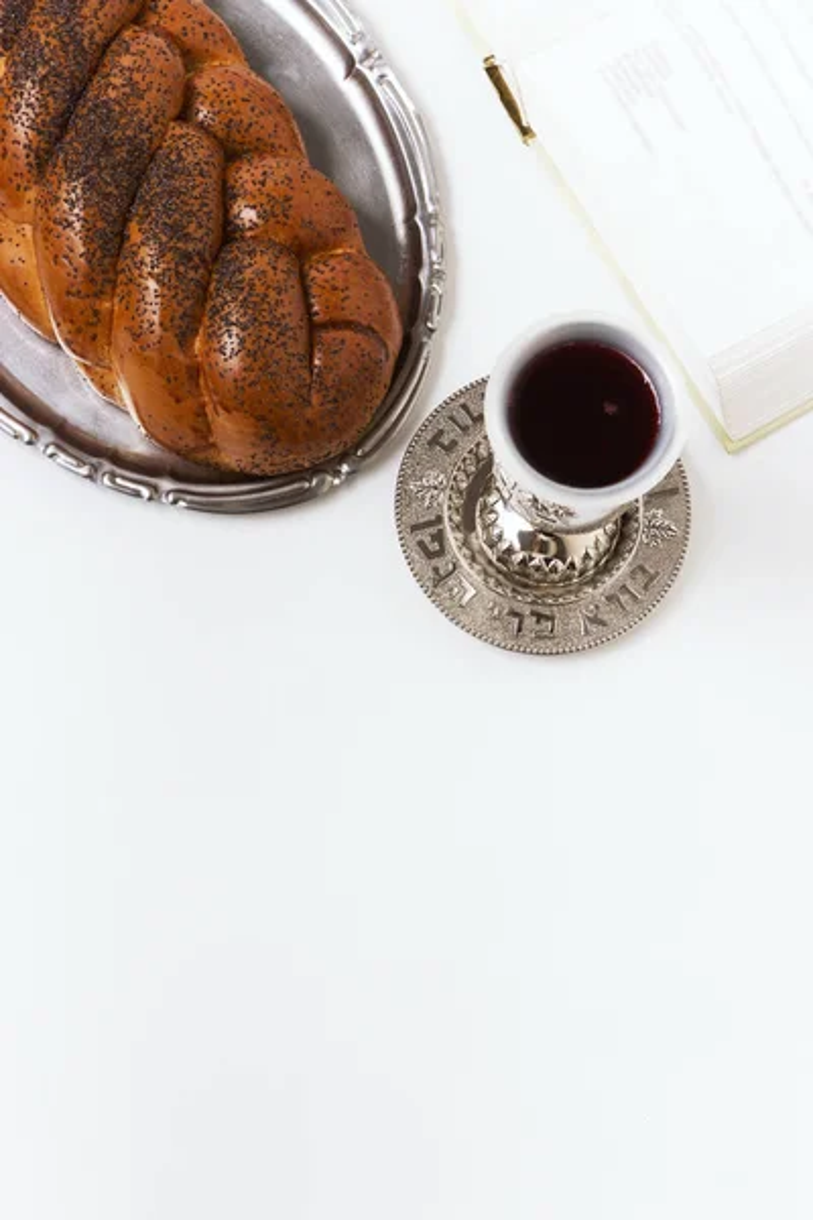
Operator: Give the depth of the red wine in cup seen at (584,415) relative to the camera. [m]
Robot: 0.645 metres
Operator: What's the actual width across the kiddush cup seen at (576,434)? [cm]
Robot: 6.5 centimetres
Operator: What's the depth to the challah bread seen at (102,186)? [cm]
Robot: 65.0 centimetres
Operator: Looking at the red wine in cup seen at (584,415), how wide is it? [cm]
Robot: 5.3 centimetres
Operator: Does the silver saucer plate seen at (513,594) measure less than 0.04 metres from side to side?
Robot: no
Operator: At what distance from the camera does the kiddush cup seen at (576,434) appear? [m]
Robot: 0.645 metres
